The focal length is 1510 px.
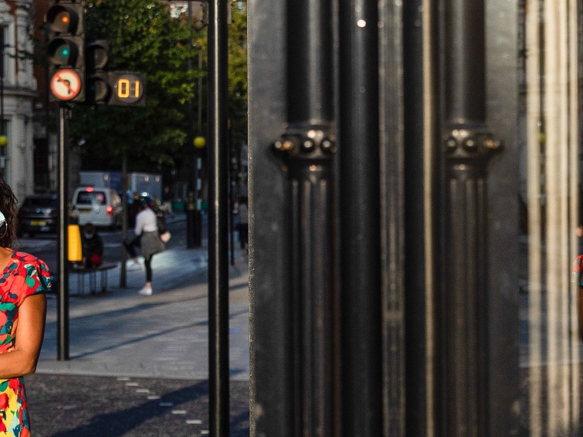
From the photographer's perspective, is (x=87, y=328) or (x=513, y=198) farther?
(x=87, y=328)

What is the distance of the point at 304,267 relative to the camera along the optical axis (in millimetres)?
1829

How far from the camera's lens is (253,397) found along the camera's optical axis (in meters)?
1.87

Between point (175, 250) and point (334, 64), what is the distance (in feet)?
130

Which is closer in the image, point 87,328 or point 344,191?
point 344,191

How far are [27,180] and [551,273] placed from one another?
6203 centimetres

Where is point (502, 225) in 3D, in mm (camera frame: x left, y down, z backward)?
(-253, 9, -1801)

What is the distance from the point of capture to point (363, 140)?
1.82 m

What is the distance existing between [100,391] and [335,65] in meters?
10.2

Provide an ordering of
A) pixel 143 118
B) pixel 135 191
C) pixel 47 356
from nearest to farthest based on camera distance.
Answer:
pixel 47 356 → pixel 143 118 → pixel 135 191

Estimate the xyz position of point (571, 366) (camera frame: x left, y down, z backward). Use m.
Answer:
(-0.36, 0.19, -1.92)

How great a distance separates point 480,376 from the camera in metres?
1.82

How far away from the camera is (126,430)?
9793 mm

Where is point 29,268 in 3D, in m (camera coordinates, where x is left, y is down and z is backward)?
(0.73, 0.14, -4.21)

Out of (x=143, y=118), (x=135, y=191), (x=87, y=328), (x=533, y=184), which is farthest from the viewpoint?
(x=135, y=191)

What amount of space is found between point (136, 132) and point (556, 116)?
4296cm

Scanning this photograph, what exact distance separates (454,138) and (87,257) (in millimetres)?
20650

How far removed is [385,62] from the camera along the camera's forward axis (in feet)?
5.98

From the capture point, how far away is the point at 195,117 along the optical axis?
4292 centimetres

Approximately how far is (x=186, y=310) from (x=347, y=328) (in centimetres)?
1794

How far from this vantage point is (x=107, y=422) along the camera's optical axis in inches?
399

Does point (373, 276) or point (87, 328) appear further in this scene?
point (87, 328)

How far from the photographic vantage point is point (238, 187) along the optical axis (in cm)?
5964
